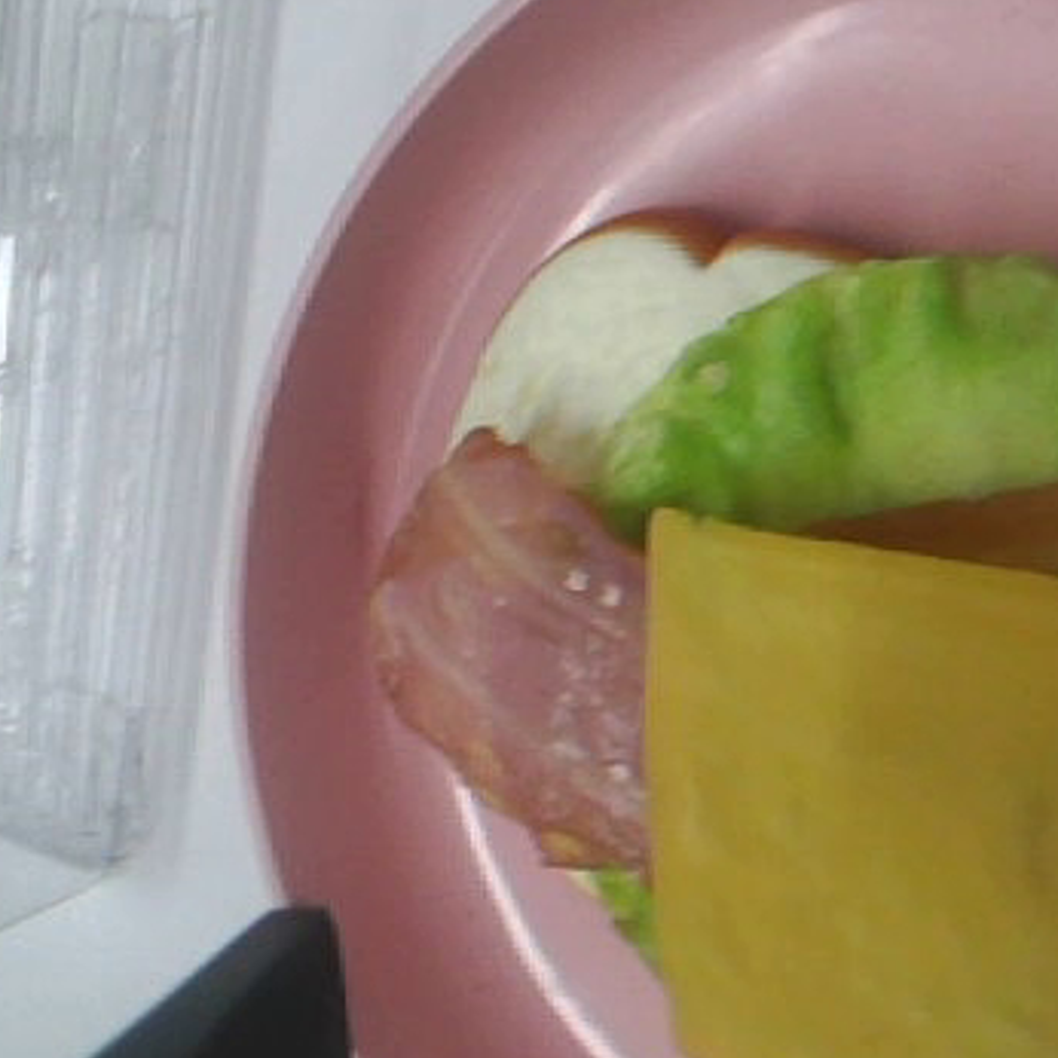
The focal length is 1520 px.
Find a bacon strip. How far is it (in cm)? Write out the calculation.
Location: (509, 600)
Endpoints: (505, 444), (509, 811)
Span in the image = sqrt((509 - 505)^2 + (811 - 444)^2) = 367 px
True span ≈ 5.4 cm
Distance from the camera = focal length * true span / span in the image = 1520 * 5.4 / 367 = 22.4 cm
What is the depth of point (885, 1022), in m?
0.188
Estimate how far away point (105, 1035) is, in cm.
31.3
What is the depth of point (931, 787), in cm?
17.5
